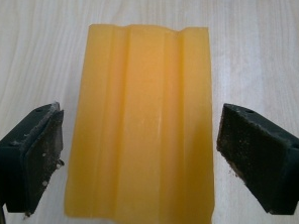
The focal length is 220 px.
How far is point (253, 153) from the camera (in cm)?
7.7
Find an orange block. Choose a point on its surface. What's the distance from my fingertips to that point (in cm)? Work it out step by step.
Where the fingertips would meet: at (139, 117), depth ≈ 11.4 cm
Orange block: at (145, 122), depth ≈ 11.0 cm
Ahead = object depth - fingertip depth = 11.0 - 11.4 = -0.4 cm
Right of the fingertips ≈ 0.2 cm
Down from the fingertips ≈ 0.2 cm
Total distance = √(ahead² + right² + down²) = √((-0.4)² + 0.2² + 0.2²) = 0.5 cm
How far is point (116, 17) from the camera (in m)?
0.23
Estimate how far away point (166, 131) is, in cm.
10.9
